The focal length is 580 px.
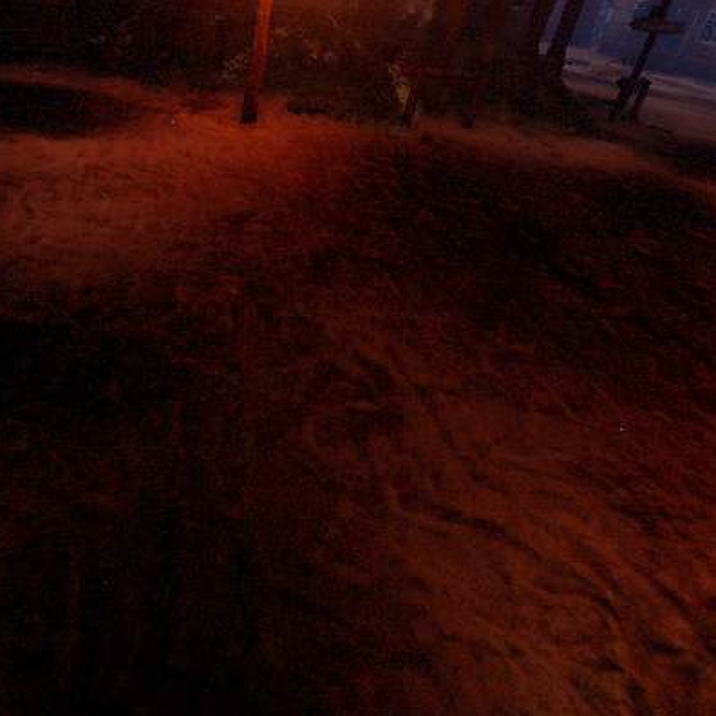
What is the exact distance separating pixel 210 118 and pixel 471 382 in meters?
5.46

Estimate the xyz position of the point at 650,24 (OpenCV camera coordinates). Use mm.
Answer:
(7016, -8190, 14400)

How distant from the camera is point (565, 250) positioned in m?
5.86

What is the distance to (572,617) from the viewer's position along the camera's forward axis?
8.02 feet

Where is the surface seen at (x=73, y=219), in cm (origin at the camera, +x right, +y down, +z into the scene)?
(-215, -104, 401)

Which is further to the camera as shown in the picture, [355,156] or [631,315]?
[355,156]

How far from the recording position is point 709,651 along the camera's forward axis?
98.2 inches

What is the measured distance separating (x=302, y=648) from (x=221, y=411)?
114cm

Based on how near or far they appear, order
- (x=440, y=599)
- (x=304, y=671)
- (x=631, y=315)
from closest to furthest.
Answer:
(x=304, y=671) → (x=440, y=599) → (x=631, y=315)

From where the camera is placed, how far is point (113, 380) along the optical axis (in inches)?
108

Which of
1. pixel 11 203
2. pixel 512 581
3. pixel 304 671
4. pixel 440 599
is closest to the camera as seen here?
pixel 304 671

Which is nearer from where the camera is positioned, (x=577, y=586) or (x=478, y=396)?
(x=577, y=586)

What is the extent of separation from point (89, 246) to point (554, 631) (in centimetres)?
339

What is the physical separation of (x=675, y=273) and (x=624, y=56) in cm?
3344

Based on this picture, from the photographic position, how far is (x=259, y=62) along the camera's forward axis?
684 centimetres

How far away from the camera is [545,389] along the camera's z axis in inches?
145

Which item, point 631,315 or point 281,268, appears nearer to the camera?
point 281,268

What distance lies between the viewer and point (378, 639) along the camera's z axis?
7.01 feet

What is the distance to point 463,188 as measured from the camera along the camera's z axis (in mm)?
6856

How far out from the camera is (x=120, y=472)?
2.37m

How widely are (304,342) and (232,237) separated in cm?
144

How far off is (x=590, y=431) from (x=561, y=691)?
1582 mm

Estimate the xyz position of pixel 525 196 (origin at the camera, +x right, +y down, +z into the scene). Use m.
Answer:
(1.95, -1.97, 7.11)
